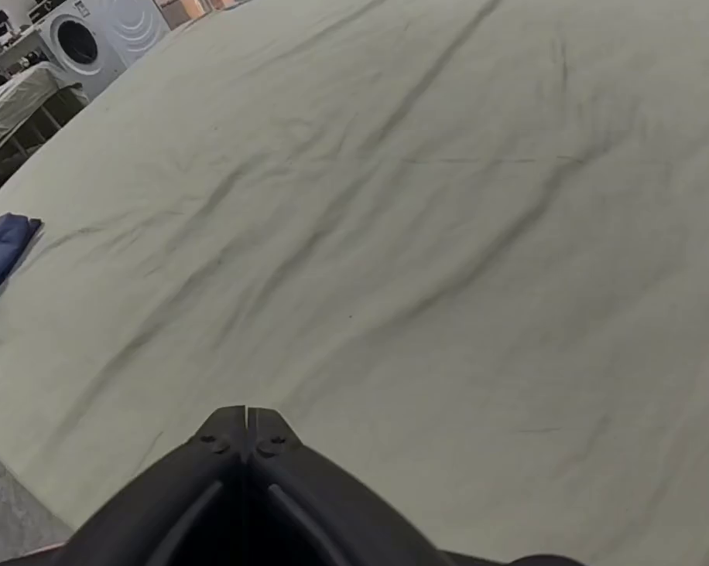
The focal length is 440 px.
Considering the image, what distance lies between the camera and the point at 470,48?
0.47 metres

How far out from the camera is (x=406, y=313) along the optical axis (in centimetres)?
27.9

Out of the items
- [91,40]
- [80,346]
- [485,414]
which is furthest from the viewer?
[91,40]

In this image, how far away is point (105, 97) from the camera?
2.914ft

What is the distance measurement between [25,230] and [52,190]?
148 millimetres

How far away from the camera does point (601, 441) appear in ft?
0.65

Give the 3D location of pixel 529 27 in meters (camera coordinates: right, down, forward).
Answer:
(0.232, -0.297, 0.463)

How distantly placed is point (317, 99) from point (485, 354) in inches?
14.59

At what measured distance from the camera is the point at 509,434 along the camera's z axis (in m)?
0.22

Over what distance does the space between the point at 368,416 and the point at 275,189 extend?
24.0 cm

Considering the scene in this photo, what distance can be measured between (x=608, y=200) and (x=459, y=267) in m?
0.12

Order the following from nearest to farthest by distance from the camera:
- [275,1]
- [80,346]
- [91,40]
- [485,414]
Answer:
[485,414]
[80,346]
[275,1]
[91,40]

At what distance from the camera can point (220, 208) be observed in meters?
0.41

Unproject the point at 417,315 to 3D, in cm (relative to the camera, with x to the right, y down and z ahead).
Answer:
(4.0, 2.1, 27.6)

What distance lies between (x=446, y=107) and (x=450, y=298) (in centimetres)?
21.9

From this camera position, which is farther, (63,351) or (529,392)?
(63,351)

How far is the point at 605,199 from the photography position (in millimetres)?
285

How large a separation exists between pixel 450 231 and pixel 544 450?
0.529 ft

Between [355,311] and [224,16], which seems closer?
[355,311]

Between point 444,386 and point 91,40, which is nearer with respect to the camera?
point 444,386

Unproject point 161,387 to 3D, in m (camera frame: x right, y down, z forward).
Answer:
(-0.135, 0.079, 0.291)

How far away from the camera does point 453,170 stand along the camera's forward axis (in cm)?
34.8

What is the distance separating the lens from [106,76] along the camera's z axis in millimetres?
2338
